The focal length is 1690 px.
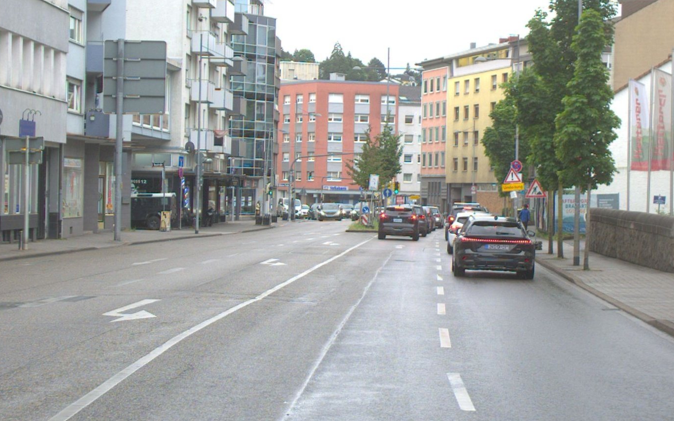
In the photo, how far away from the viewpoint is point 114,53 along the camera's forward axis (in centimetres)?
6857

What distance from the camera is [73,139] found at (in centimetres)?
6285

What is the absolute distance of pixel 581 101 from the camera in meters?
43.2

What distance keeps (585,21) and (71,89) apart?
2134cm

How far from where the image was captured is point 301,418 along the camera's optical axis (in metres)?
12.8

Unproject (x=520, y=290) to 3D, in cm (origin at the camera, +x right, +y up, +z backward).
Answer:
(363, -158, -3352)

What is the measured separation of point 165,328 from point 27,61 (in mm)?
37912

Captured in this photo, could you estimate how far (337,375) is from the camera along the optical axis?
1644 centimetres

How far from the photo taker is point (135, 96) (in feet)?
219

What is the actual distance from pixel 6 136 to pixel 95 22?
70.0ft

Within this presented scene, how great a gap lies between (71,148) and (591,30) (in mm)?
26664

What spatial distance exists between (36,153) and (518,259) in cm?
2005

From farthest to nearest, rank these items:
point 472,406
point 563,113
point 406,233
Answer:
point 406,233
point 563,113
point 472,406

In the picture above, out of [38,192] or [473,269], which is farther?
[38,192]

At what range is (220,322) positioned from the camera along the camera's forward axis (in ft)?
70.9

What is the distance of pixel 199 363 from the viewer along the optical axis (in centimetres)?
1632

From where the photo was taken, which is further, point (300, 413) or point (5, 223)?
point (5, 223)

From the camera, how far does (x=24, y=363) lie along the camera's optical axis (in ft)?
51.5

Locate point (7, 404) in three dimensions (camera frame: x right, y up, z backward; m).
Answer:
(-2.48, -1.45, -12.60)

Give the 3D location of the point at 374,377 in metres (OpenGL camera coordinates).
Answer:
(0.35, -1.57, -15.97)

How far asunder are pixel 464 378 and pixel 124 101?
51.9 meters

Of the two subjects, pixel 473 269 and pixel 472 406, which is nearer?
pixel 472 406

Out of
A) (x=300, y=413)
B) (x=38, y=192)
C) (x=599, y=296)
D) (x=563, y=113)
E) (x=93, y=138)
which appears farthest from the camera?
(x=93, y=138)
